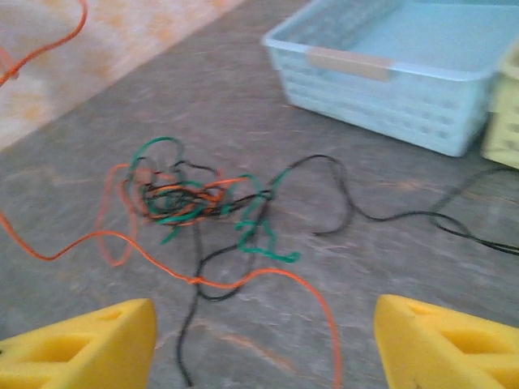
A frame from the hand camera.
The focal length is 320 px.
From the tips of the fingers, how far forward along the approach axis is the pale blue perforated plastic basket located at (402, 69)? 171 mm
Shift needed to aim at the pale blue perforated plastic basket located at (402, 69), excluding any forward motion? 99 mm right, 53 mm up
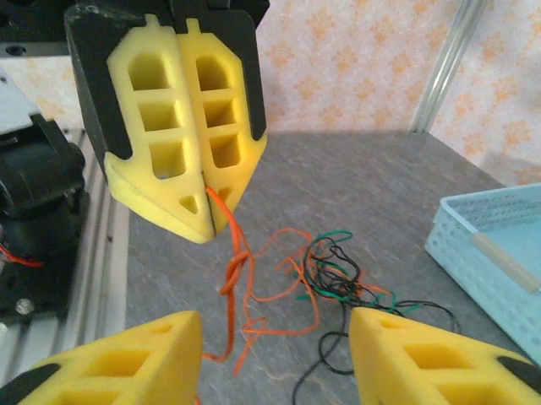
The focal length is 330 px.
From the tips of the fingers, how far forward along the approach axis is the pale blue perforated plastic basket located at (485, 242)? 236 mm
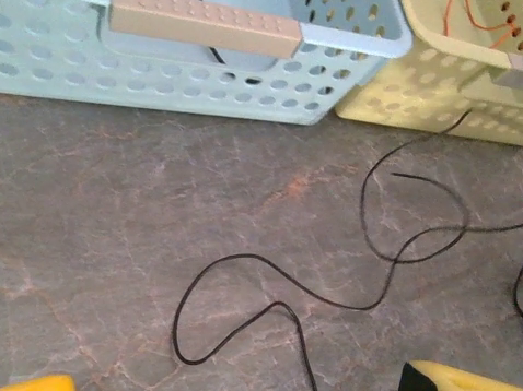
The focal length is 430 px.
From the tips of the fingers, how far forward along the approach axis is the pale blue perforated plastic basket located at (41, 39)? 124 mm
